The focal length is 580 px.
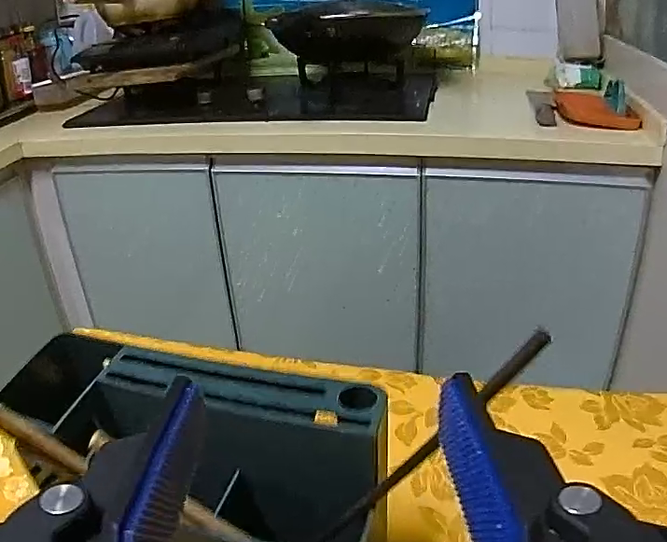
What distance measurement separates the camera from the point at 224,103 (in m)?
1.105

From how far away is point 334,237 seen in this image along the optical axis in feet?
3.274

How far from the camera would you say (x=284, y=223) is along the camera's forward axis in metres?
1.006

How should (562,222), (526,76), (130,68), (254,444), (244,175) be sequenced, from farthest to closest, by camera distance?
(526,76) > (130,68) > (244,175) > (562,222) > (254,444)

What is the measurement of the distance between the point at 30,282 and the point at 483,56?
1.186 meters

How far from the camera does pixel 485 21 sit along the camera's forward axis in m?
1.264

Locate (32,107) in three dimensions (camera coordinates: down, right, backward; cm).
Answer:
(-41.5, -77.5, -129.1)

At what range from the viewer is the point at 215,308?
1.136 m

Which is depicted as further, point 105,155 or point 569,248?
point 105,155

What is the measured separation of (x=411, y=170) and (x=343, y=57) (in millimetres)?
309

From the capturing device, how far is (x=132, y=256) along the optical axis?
3.679 ft

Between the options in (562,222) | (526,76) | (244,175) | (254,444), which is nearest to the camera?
(254,444)

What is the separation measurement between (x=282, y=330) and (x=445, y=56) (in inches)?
30.40

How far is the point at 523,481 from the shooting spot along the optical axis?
0.084 m

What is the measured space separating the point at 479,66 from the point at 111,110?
876mm

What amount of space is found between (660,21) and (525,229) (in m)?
0.441

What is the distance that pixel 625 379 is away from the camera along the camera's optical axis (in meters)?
0.932

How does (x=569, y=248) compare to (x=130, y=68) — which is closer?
(x=569, y=248)

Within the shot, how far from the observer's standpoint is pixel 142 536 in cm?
7.6

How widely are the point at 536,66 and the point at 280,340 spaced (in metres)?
0.885

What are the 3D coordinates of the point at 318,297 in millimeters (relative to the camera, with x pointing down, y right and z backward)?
(48, -28, -1068)

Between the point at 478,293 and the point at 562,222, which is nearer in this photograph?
the point at 562,222

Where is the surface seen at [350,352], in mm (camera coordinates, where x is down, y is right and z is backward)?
(158, 33, -1117)
